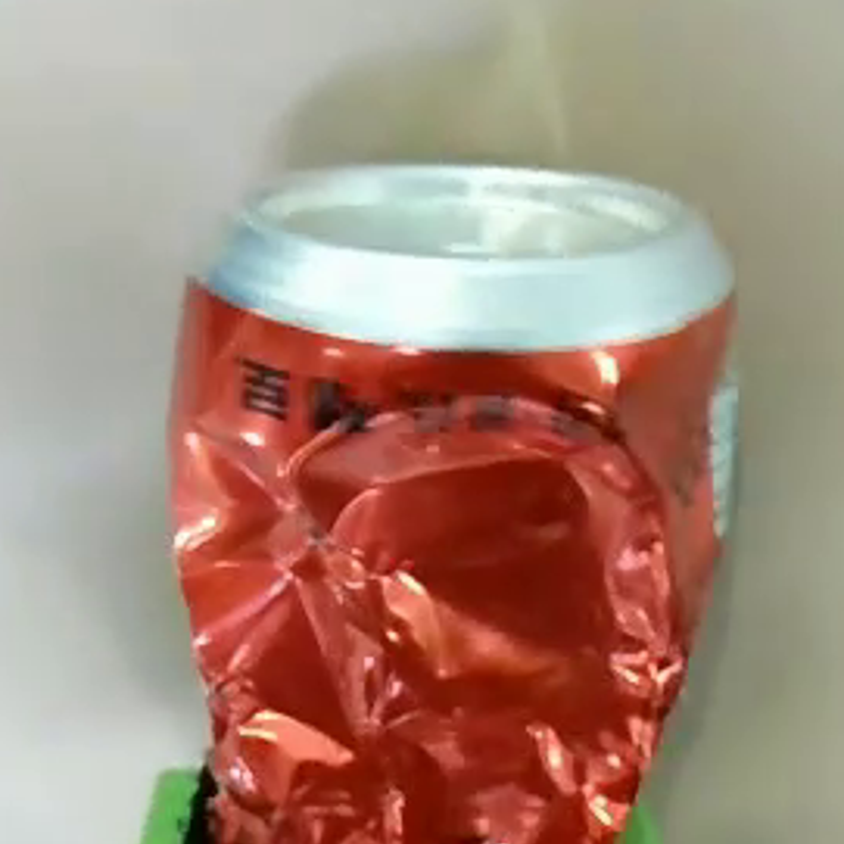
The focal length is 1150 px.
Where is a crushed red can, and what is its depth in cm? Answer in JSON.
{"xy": [453, 390], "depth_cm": 9.7}
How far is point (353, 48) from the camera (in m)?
0.119
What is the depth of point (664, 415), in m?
0.101
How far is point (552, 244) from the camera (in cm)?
10.2
